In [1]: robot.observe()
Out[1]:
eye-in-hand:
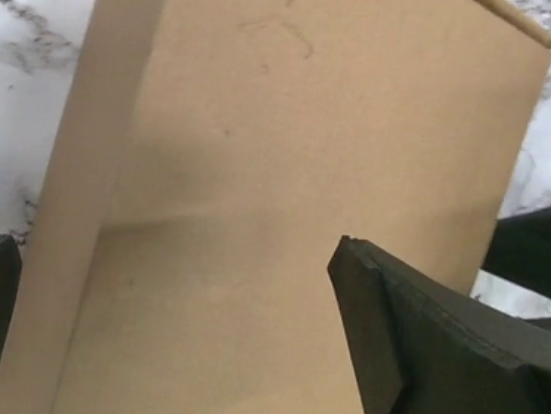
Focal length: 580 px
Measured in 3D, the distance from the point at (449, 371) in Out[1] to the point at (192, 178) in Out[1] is 4 inches.
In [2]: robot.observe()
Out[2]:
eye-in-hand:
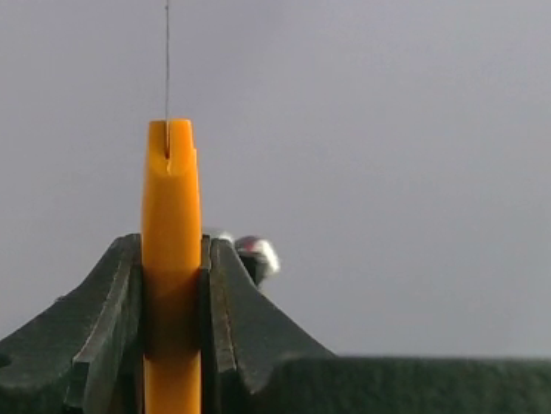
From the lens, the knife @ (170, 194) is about 4 inches away.
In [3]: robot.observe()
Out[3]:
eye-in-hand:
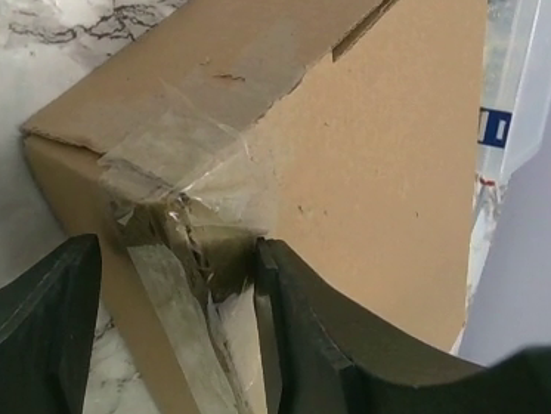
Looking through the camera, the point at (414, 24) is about 7 inches away.
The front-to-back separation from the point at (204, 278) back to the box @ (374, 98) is 2 inches.
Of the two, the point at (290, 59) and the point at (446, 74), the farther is the point at (446, 74).
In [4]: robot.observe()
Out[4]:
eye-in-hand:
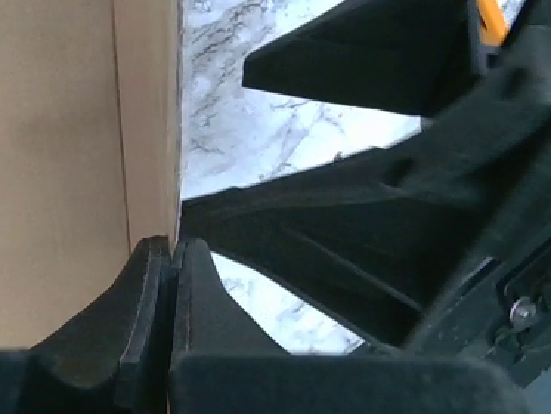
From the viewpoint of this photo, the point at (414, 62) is 9 inches away.
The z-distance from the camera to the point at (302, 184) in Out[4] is 6 inches.
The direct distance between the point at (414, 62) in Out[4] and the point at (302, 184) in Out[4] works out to 4 inches.
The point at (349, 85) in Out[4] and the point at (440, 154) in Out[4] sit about 5 inches from each other.
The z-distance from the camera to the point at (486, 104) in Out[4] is 5 inches.
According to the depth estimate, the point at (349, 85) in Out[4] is 10 inches from the camera.
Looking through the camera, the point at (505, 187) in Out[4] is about 5 inches away.
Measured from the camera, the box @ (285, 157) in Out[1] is 7 inches away.
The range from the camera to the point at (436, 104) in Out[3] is 9 inches.
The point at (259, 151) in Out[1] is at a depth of 7 inches.
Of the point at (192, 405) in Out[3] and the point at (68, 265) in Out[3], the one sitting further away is the point at (192, 405) in Out[3].
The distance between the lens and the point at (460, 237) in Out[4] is 6 inches.
